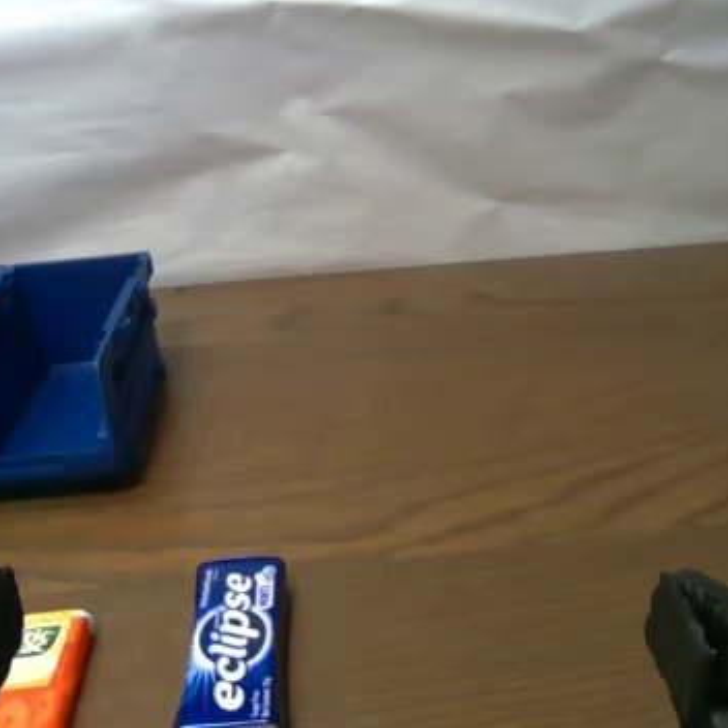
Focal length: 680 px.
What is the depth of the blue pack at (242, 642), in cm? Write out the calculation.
Real size ≈ 3.6 cm
Edge pixels: (191, 642), (286, 642)
Size in the image = 286 - 191 = 95 px
Distance = focal length × real size / size in the image = 680 × 3.6 / 95 = 25.8 cm
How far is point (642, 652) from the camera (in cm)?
27.3
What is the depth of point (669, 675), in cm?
9.5
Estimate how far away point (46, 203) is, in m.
0.563
